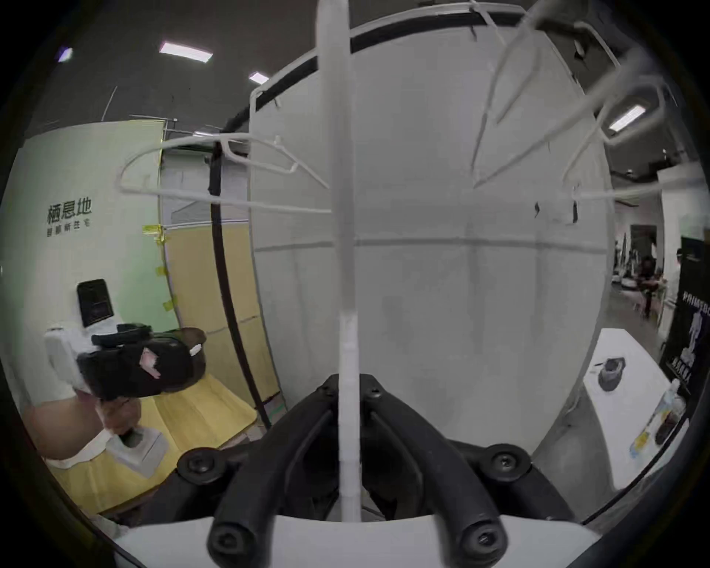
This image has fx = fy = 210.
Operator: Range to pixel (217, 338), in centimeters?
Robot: 111.9 cm or so.
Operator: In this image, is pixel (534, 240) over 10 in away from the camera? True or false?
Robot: true
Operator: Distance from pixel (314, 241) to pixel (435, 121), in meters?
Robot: Somewhere around 0.473 m.
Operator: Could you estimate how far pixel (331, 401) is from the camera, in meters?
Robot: About 0.080 m.
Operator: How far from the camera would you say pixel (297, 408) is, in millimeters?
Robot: 74 mm, roughly.
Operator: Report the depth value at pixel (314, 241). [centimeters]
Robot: It's about 62.9 cm away.
